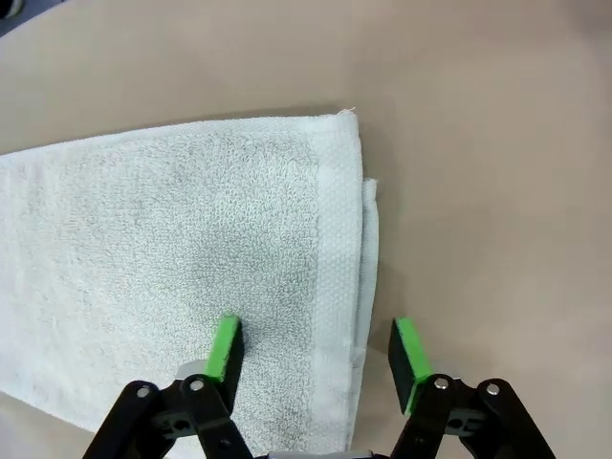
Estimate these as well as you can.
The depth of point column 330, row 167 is 13 cm.
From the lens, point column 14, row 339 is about 18 cm away.
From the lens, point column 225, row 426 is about 8 cm away.
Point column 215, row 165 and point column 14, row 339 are 20 cm apart.
